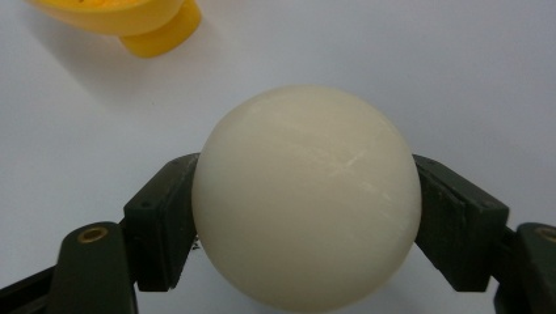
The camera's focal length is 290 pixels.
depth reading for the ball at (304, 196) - 74 mm.
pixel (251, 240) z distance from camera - 77 mm.
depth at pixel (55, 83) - 179 mm.
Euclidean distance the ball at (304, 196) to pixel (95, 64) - 176 mm.
